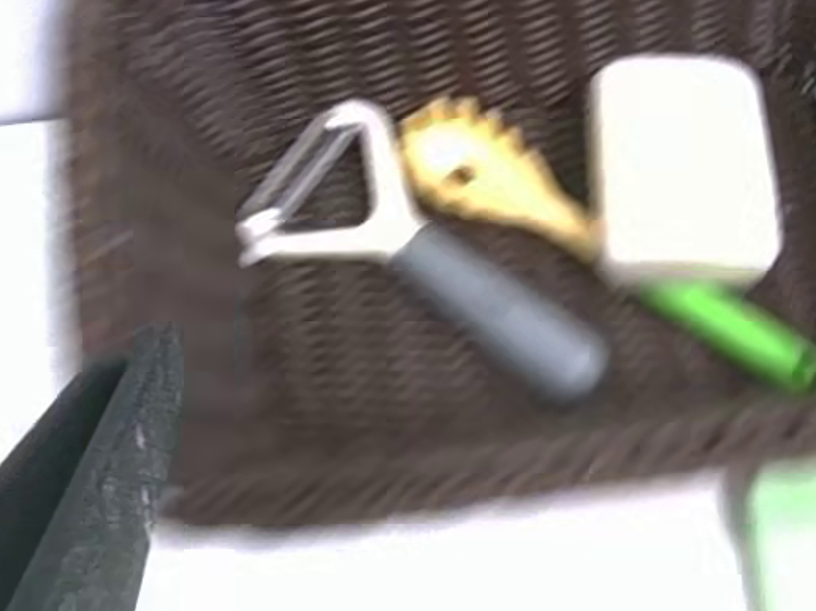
[request] With image x growing to the right, if the target is the peeler and the gripper is at the white block at (682, 168), is the error (target x minus gripper x) negative or positive?
[reply] Negative
[request] Which way should the white block at (682, 168) slide to reach the farther side edge of the photo, left or right?
[reply] Left
